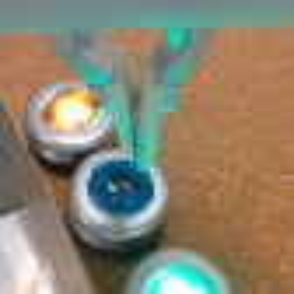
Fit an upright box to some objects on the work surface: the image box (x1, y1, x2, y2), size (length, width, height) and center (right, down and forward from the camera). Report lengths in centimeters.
round silver push light: [70, 150, 168, 252]; [6.4, 6.2, 4.2]; [-2.0, 4.1, 25.5] cm
round silver push light: [24, 80, 116, 164]; [6.3, 5.8, 4.6]; [-6.2, -1.4, 28.6] cm

